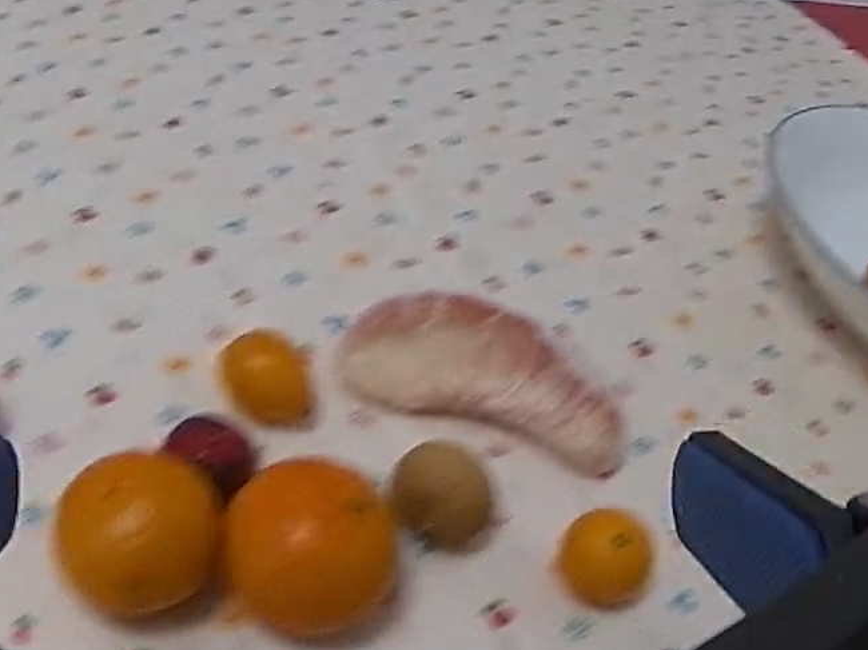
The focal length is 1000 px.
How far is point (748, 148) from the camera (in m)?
0.47
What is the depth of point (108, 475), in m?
0.21
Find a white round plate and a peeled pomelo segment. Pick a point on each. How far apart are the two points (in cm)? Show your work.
White round plate: at (861, 183), depth ≈ 42.3 cm
Peeled pomelo segment: at (468, 358), depth ≈ 29.1 cm
Difference across the image ≈ 21.2 cm
Depth difference = 42.3 - 29.1 = 13.2 cm
Distance = √(difference across the image² + depth difference²) = √(21.2² + 13.2²) = 25.0 cm
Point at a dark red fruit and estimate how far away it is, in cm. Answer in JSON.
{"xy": [208, 442], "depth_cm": 24.2}
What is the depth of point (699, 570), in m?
0.25
